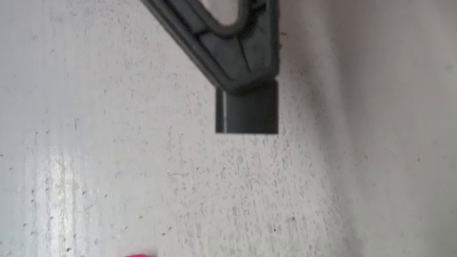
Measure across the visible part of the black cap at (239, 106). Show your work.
Real size ≈ 1.6 cm
Edges: (215, 106), (278, 106)
Size in the image = 278 - 215 = 63 px
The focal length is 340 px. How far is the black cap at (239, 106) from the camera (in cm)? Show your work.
Distance = focal length · real size / size in the image = 340 · 1.6 / 63 = 8.6 cm
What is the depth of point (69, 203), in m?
0.163
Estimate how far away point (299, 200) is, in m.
0.174
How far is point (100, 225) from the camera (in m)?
0.161
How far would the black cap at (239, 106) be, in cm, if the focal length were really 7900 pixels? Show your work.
Distance = focal length · real size / size in the image = 7900 · 1.6 / 63 = 200.6 cm
